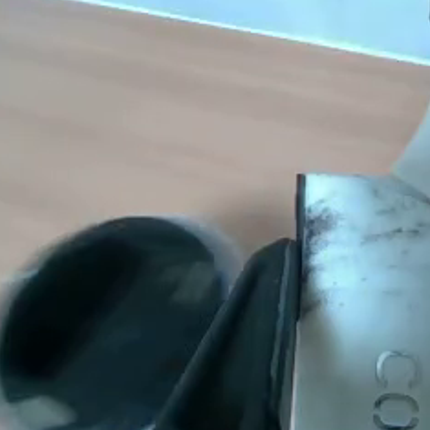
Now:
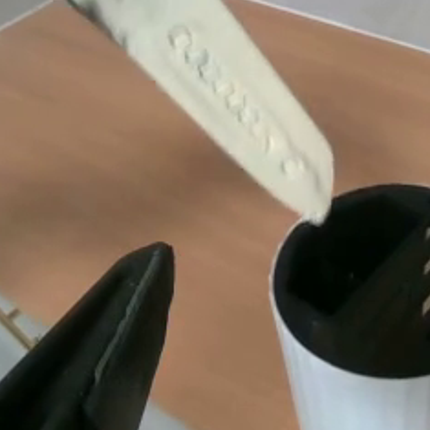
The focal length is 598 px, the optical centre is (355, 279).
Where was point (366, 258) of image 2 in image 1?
[100, 320]
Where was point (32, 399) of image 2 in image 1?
on the gripper
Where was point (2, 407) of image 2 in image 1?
on the gripper
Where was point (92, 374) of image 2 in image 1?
on the gripper
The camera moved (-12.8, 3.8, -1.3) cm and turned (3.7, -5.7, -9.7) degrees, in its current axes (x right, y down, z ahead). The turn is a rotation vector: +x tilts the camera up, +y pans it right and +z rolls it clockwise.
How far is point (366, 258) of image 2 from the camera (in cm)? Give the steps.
Match in image 1: (100, 320)
Lens distortion: small
Without the rotation = (100, 320) rotated by (-3.7, 5.7, 9.7) degrees = (160, 319)
Parallax in x = 160 − 366 = -206 px
Pixels from centre = 160 − 355 = -195 px
Depth = (focal length × move right − pixels from centre × move ahead) ÷ parallax = (598 × (-12.8) − (-195) × (-1.3)) ÷ (-206) = (-7654.4 − 253.5) ÷ (-206) = -7907.9 ÷ (-206) = 38.4 cm
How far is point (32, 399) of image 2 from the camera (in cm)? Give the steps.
Match in image 1: it moves with the camera, so can't triangulate
Depth ≈ 9.1 cm
